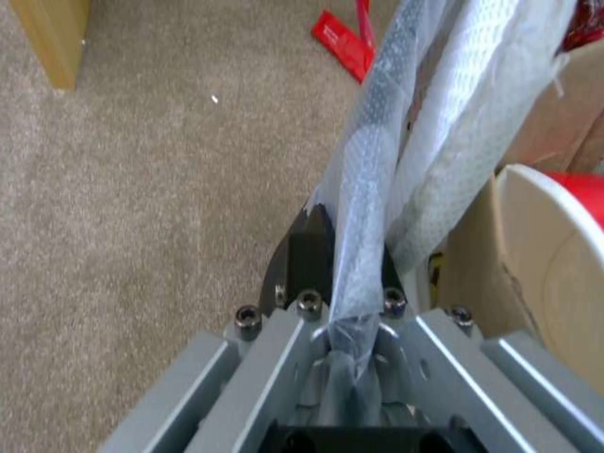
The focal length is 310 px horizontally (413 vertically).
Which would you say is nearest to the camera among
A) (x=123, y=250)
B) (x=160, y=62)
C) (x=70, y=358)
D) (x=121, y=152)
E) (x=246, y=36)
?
(x=70, y=358)

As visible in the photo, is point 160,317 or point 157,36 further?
point 157,36

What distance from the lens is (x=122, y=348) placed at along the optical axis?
0.322 meters

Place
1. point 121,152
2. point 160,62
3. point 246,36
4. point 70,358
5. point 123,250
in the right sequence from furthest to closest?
point 246,36 > point 160,62 > point 121,152 > point 123,250 > point 70,358

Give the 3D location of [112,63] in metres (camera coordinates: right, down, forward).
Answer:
(-0.270, -0.179, 0.441)

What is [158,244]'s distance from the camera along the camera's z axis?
36.6 centimetres

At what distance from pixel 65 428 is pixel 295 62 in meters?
0.471

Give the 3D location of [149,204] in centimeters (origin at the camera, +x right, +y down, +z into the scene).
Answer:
(-18.7, -2.2, 38.1)

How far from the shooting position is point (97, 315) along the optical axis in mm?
327

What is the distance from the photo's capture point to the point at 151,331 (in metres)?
0.332

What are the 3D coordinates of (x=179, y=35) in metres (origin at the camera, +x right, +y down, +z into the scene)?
(-0.190, -0.230, 0.484)

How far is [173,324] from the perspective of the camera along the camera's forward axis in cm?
34.0

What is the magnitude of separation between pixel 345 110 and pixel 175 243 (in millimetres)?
303

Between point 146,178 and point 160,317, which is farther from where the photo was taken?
point 146,178

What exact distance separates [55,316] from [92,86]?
24.2cm

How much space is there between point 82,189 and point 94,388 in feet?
0.589

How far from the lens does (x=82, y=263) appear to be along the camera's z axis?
0.342 metres

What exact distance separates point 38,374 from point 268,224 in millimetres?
265

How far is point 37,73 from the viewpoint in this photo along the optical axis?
0.411 m

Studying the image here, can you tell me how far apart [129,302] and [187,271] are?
65mm

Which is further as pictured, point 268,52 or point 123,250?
point 268,52

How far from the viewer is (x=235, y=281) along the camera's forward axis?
14.52 inches

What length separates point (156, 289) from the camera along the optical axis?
1.144 feet
